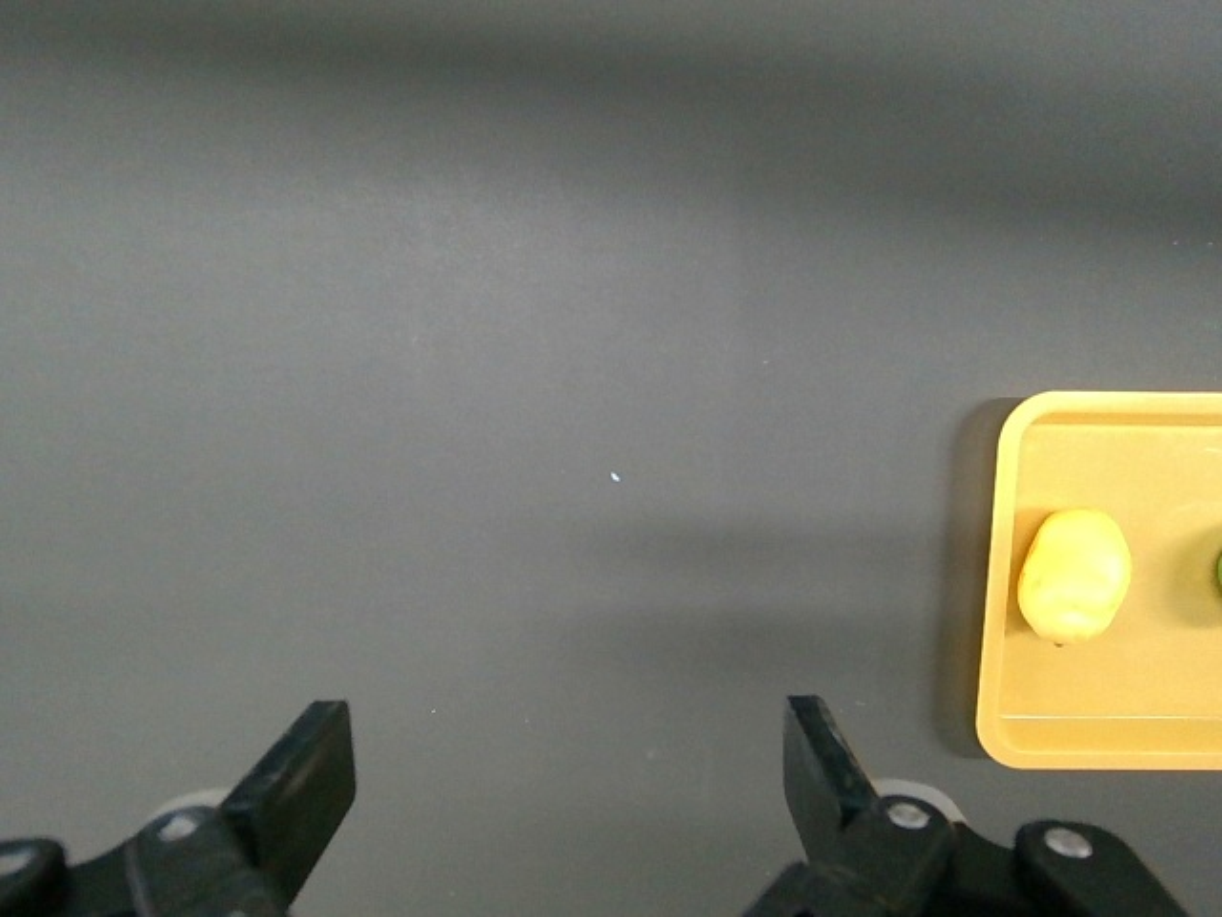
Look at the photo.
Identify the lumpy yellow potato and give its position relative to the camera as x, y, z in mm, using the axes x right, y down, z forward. (297, 72, 475)
